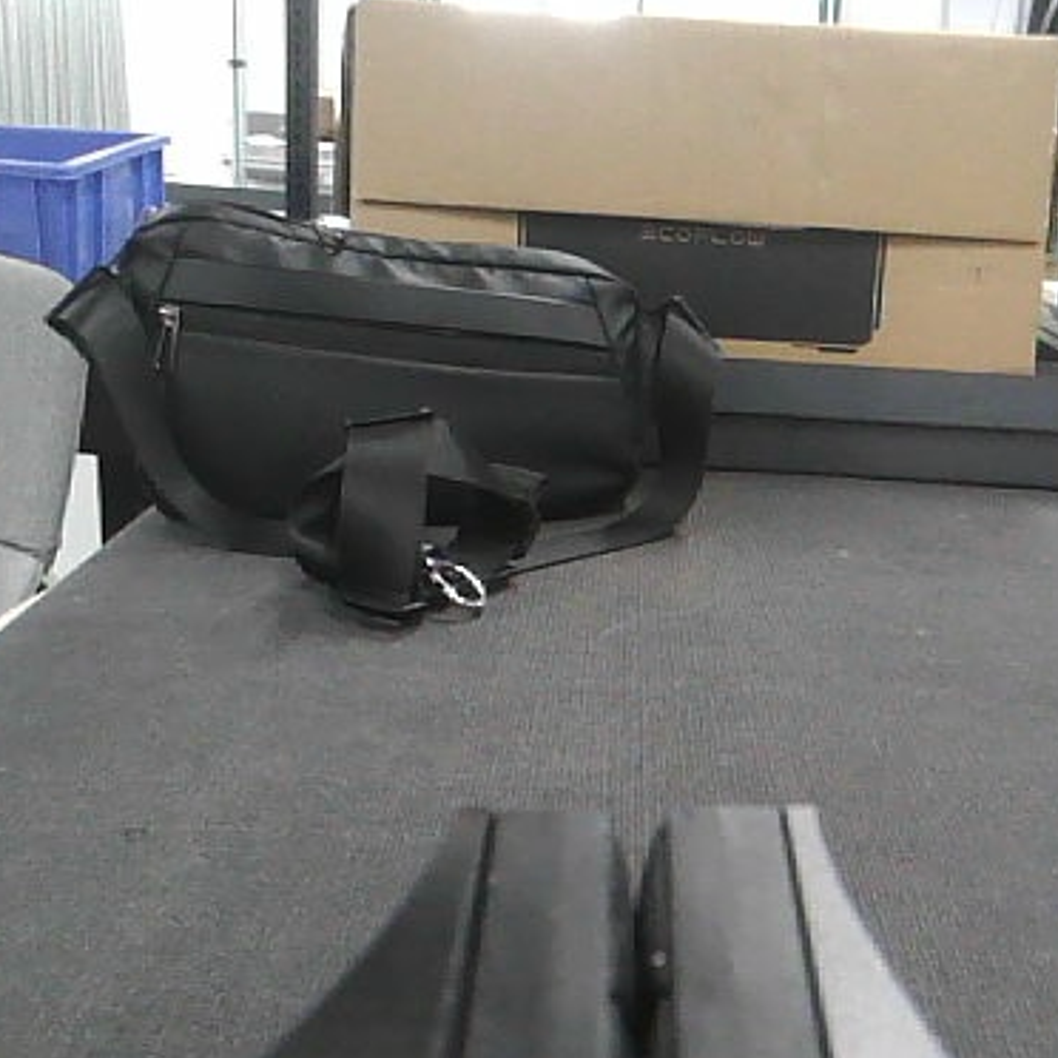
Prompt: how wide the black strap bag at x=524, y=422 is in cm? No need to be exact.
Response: 32

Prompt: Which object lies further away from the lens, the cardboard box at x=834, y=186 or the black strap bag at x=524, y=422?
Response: cardboard box

